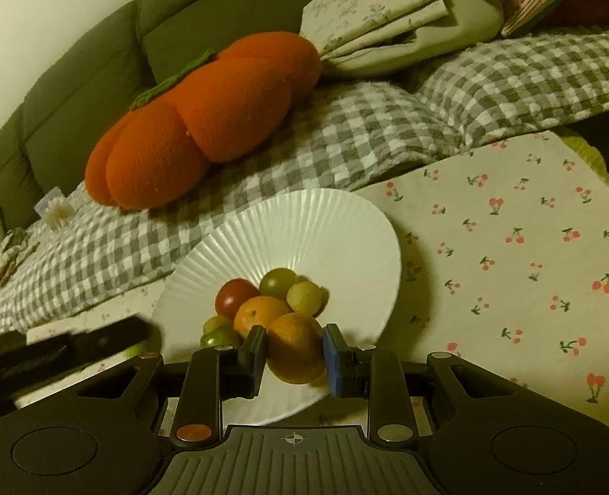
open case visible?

no

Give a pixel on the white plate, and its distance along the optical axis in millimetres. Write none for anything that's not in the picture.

(x=332, y=227), 276 mm

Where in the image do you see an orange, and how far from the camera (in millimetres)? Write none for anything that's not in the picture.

(x=295, y=353), 128 mm

